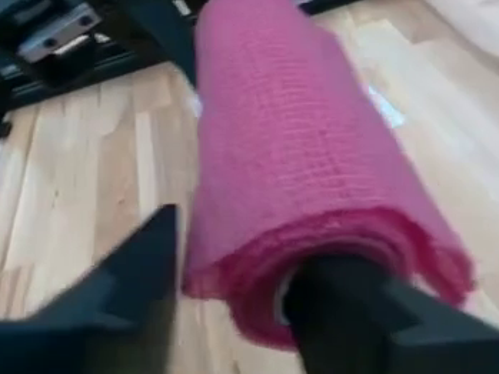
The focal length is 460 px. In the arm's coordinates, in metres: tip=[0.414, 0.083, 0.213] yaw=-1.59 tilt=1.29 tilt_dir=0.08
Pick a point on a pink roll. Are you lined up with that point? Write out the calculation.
Pink roll: pixel (310, 190)
Spot straight below the gripper: (231, 225)
Gap right in the image ≈ 0.019 m
Gap up in the image ≈ -0.018 m, after correcting for the viewing angle (in raw pixels, the point is above the landing spot)
Image right, in the arm's axes = (cos(yaw), sin(yaw)) = (cos(-1.59), sin(-1.59)) = (-0.019, -1.000)
Image up, in the arm's axes = (-sin(yaw), cos(yaw)) = (1.000, -0.019)
Move = gap right × image right + gap up × image up = 0.019 × (-0.019, -1.000) + (-0.018) × (1.000, -0.019) = (-0.018, -0.019) m
Target = tip + move = (0.414, 0.083) + (-0.018, -0.019) = (0.396, 0.064) m
Distance to move = √((-0.018)² + (-0.019)²) = 0.026 m
Lined up (within 0.02 m)? 0.026 ≥ 0.02, so no
